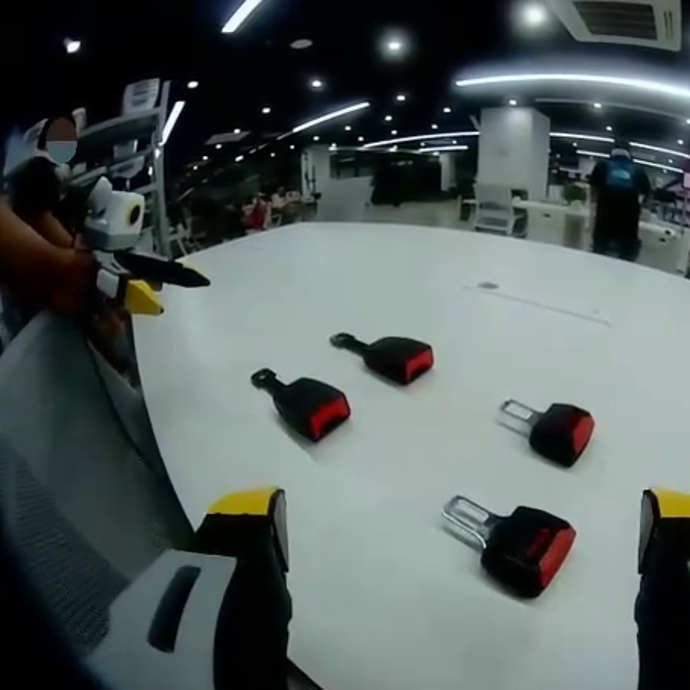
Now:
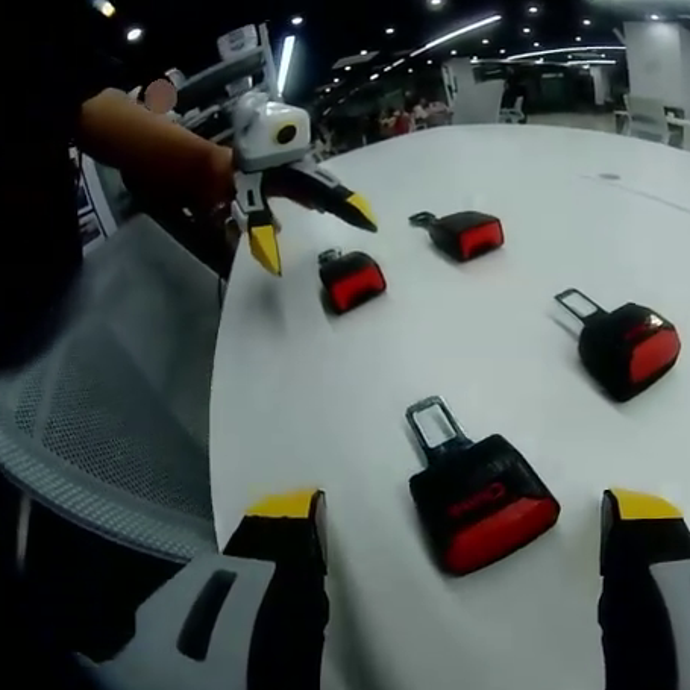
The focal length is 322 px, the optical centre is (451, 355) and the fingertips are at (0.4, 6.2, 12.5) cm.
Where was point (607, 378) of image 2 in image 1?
[557, 456]
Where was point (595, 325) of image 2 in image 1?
[540, 423]
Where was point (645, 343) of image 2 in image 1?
[577, 427]
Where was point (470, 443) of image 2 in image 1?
[504, 515]
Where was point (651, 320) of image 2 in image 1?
[576, 412]
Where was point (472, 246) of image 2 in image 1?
[412, 370]
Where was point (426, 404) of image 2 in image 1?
[454, 501]
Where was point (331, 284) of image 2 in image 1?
[306, 416]
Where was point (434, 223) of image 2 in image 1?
[365, 348]
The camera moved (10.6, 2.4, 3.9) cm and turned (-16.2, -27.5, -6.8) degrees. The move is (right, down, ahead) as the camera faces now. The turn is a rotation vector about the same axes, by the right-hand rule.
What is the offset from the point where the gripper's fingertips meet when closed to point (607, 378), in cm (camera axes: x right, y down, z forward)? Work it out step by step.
Same point in image 1: (557, 456)
Lens distortion: large, but it has little effect on this depth
Without the rotation = (557, 456) rotated by (16.2, 27.5, 6.8) degrees = (752, 403)
Parallax in x = 752 - 607 = 145 px
Pixels from centre = 752 - 451 = 301 px
Depth = (focal length × move right - pixels from centre × move ahead) / parallax = (322 × 10.6 - 301 × 3.9) / 145 = (3413.2 - 1173.9) / 145 = 2239.3 / 145 = 15.4 cm
Right of the camera ≈ 8.1 cm
Down from the camera ≈ 1.2 cm
Offset = (right, down, depth) - fingertips = (8.1, 1.2, 15.4) - (0.4, 6.2, 12.5) = (7.7, -5.0, 2.9) cm
Would closing now pinch that exact spot? no
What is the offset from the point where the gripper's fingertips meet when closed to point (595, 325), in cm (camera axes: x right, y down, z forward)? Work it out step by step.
Same point in image 1: (540, 423)
Lens distortion: small
Without the rotation = (540, 423) rotated by (16.2, 27.5, 6.8) degrees = (738, 359)
Parallax in x = 738 - 595 = 143 px
Pixels from centre = 738 - 451 = 287 px
Depth = (focal length × move right - pixels from centre × move ahead) / parallax = (322 × 10.6 - 287 × 3.9) / 143 = (3413.2 - 1119.3) / 143 = 2293.9 / 143 = 16.0 cm
Right of the camera ≈ 7.7 cm
Down from the camera ≈ -1.6 cm
Offset = (right, down, depth) - fingertips = (7.7, -1.6, 16.0) - (0.4, 6.2, 12.5) = (7.3, -7.8, 3.5) cm
Would closing now pinch that exact spot? no
